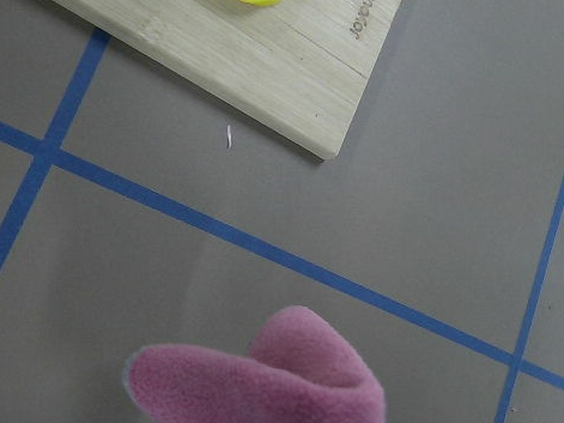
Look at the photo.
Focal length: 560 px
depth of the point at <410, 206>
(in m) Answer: 0.426
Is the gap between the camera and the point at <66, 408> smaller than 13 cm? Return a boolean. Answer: False
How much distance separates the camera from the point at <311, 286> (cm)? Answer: 38.7
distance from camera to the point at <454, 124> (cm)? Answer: 44.9
